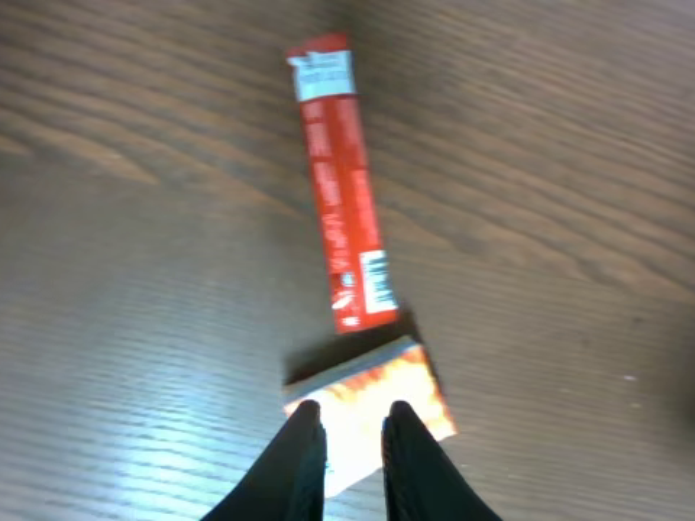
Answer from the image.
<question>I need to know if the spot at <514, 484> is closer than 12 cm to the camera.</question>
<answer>No.</answer>
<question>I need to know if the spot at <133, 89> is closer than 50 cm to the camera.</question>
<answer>Yes.</answer>
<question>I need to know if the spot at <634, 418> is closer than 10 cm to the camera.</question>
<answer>No.</answer>
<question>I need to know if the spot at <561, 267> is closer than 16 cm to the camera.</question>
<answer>No.</answer>
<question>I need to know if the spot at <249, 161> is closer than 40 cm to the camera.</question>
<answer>Yes.</answer>
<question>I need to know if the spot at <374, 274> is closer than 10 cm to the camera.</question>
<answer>No.</answer>
